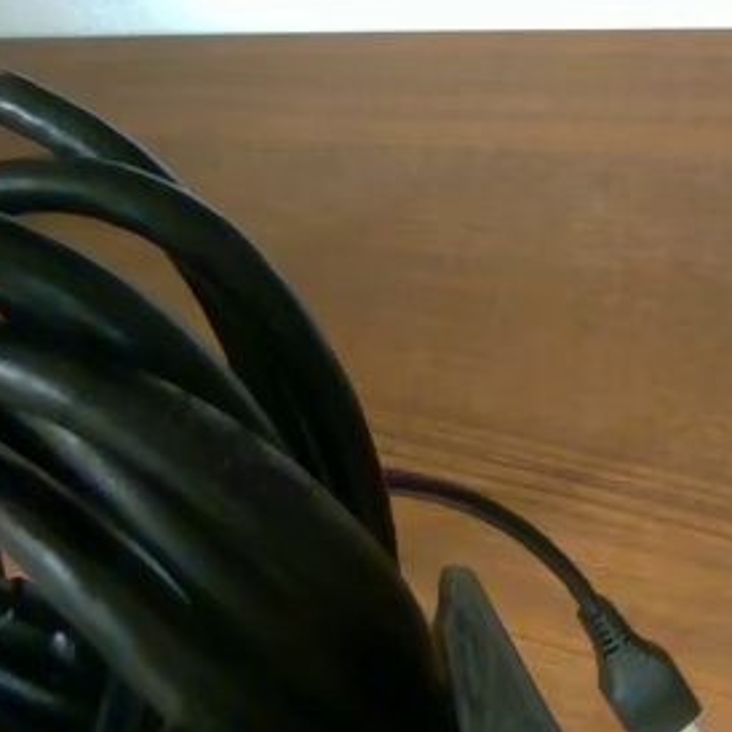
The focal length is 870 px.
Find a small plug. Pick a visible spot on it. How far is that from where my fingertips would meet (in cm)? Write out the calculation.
Where the fingertips would meet: at (386, 611), depth: about 9.5 cm
Small plug: at (647, 693), depth: about 22.8 cm
Ahead = object depth - fingertip depth = 22.8 - 9.5 = 13.3 cm
Right of the fingertips: about 6.9 cm
Down from the fingertips: about 7.1 cm
Straight-line distance = sqrt(ahead^2 + right^2 + down^2) = sqrt(13.3^2 + 6.9^2 + 7.1^2) = 16.6 cm
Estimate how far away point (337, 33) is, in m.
0.804
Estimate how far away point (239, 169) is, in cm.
71.0
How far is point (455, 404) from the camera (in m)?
0.513
